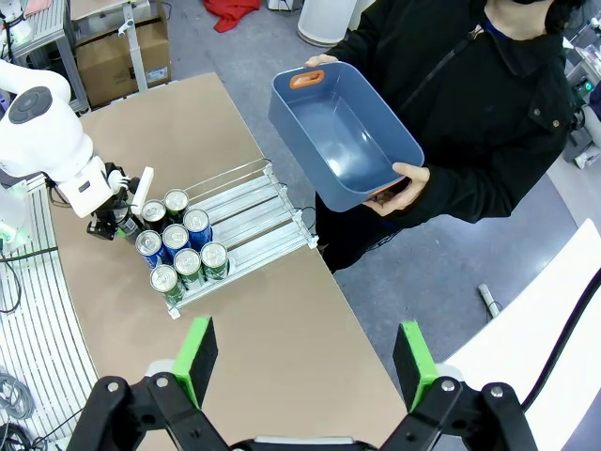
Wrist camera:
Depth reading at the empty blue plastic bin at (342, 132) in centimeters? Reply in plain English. About 69.3 cm.
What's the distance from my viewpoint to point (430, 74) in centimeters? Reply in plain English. Point (430, 74) sits about 56.5 cm away.
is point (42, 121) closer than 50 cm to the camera Yes.
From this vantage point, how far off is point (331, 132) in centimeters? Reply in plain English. I'd estimate 69.1 cm.
